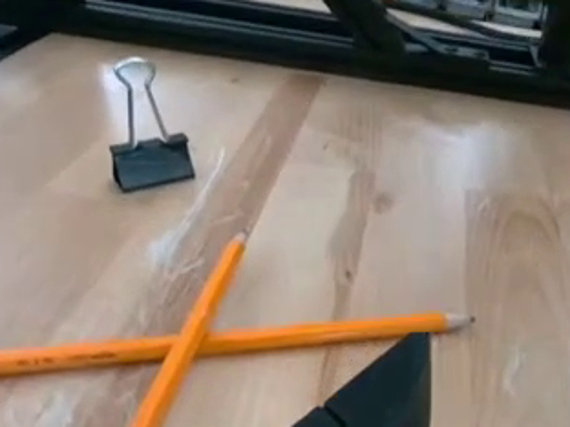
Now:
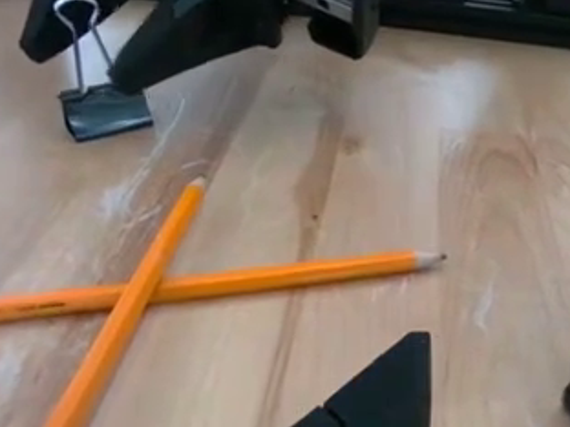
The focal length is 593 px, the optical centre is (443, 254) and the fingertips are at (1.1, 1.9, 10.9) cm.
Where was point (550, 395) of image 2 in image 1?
out of view
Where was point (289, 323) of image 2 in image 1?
[326, 381]
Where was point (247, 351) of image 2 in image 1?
[287, 407]
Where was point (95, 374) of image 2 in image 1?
[148, 425]
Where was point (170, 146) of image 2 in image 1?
[211, 199]
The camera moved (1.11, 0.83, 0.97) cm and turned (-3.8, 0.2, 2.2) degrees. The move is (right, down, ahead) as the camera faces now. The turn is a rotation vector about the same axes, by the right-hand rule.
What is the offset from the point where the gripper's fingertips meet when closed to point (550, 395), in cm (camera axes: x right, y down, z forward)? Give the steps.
Same point in image 1: out of view, so can't triangulate
Depth by eye ≈ 18.0 cm
Right of the camera = (x − centre x) × depth ÷ focal length = (550 − 443) × 18.0 ÷ 593 = 3.2 cm
Down from the camera = (y − centre y) × depth ÷ focal length = (395 − 254) × 18.0 ÷ 593 = 4.3 cm
From the fingertips = (right, down, depth) − fingertips = (3.2, 4.3, 18.0) − (1.1, 1.9, 10.9) = (2.1, 2.4, 7.1) cm
If I closed now, would that point be between the fingertips? no
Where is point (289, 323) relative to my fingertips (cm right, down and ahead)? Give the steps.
Same point in image 1: (326, 381)
Lens distortion: small
Without the rotation = (326, 381) rotated by (3.8, -0.2, -2.2) degrees = (329, 345)
Shift in x = 329 − 289 = 40 px
Pixels from centre = 329 − 443 = -114 px
Depth = (focal length × move right − pixels from centre × move ahead) ÷ shift = (593 × 1.11 − (-114) × 0.97) ÷ 40 = (658.23 − (-110.58)) ÷ 40 = 768.81 ÷ 40 = 19.2 cm
Right of the camera = (x − centre x) × depth ÷ focal length = (289 − 443) × 19.2 ÷ 593 = -5.0 cm
Down from the camera = (y − centre y) × depth ÷ focal length = (323 − 254) × 19.2 ÷ 593 = 2.2 cm
From the fingertips = (right, down, depth) − fingertips = (-5.0, 2.2, 19.2) − (1.1, 1.9, 10.9) = (-6.1, 0.3, 8.3) cm
If I closed now, would that point be between the fingertips? no
